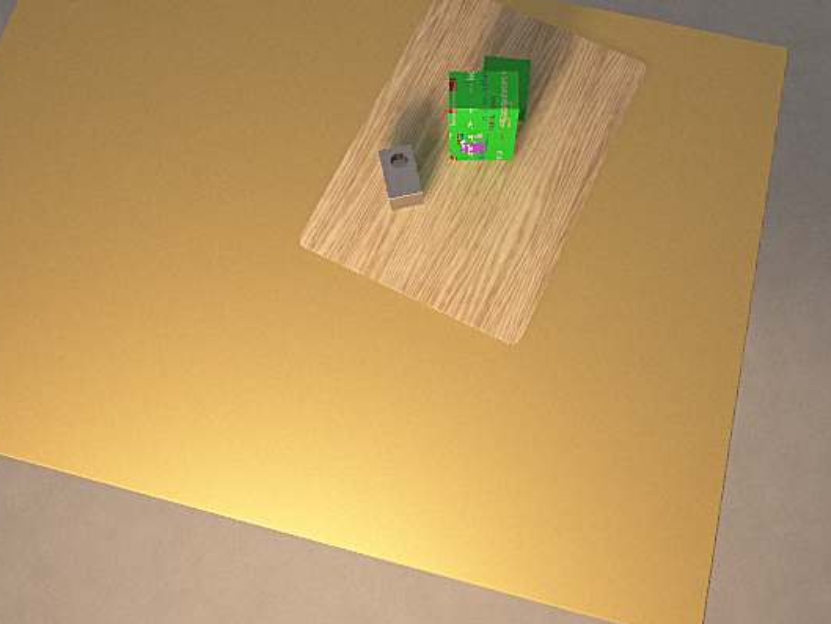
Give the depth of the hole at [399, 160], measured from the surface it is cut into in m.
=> approx. 0.016 m
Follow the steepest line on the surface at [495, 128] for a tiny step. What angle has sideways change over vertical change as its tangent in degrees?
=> approx. 0°
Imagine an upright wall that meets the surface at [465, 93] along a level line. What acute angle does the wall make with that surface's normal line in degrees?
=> approx. 0°
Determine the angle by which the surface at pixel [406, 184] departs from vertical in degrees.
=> approx. 90°
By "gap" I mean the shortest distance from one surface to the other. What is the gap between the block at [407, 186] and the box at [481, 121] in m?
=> approx. 0.042 m
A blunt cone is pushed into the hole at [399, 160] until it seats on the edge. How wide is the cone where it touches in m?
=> approx. 0.020 m
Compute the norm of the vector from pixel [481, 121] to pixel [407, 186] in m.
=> approx. 0.117 m
